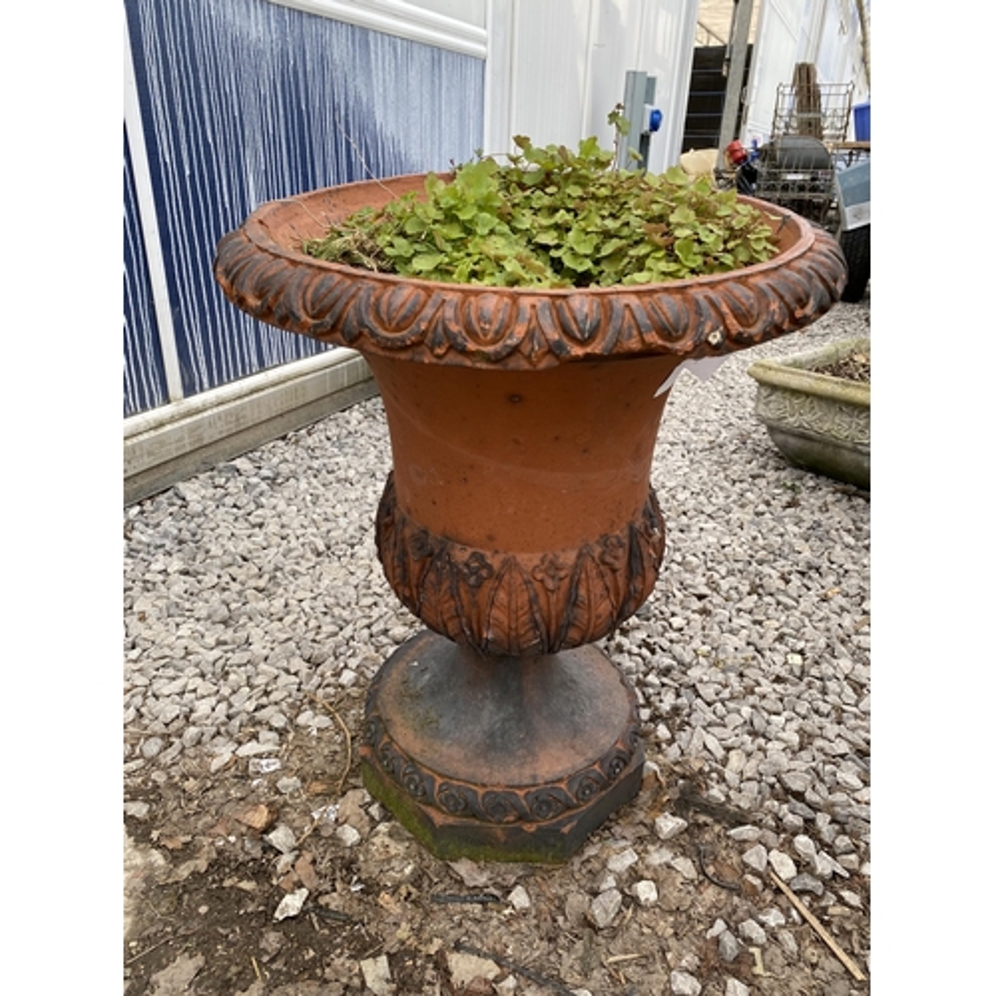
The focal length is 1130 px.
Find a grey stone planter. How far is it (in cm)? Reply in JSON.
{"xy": [817, 413], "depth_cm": 201.6}
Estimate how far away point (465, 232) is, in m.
1.002
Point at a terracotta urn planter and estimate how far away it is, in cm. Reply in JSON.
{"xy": [514, 504], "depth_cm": 104.1}
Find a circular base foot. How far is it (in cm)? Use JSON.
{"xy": [500, 747], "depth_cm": 121.6}
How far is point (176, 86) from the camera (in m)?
1.693
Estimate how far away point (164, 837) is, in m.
1.214
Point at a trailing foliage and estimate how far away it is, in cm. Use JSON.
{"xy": [554, 226], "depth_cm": 104.4}
